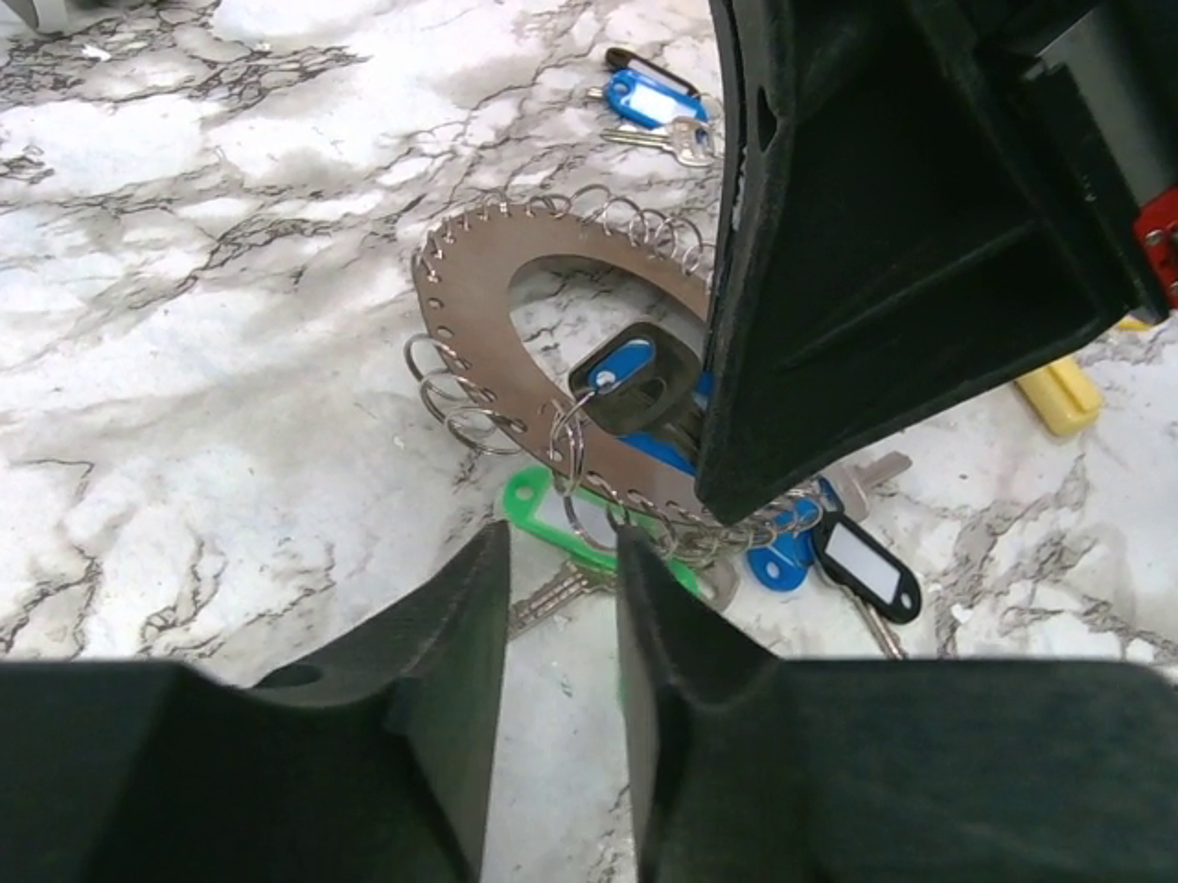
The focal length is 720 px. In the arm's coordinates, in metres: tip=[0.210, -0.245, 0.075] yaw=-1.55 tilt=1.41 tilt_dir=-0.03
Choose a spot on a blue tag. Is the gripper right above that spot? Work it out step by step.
Blue tag: at (639, 100)
Spot straight below the gripper: (503, 627)
Error right in the image ≈ 0.043 m
Error up in the image ≈ 0.235 m
Image right, in the arm's axes = (cos(yaw), sin(yaw)) = (cos(-1.55), sin(-1.55)) = (0.021, -1.000)
Image up, in the arm's axes = (-sin(yaw), cos(yaw)) = (1.000, 0.021)
Move = error right × image right + error up × image up = 0.043 × (0.021, -1.000) + 0.235 × (1.000, 0.021) = (0.236, -0.038) m
Goal = tip + move = (0.210, -0.245) + (0.236, -0.038) = (0.446, -0.283) m
Length of the move = √(0.236² + (-0.038)²) = 0.239 m
Lined up (within 0.02 m)? 0.239 ≥ 0.02, so no
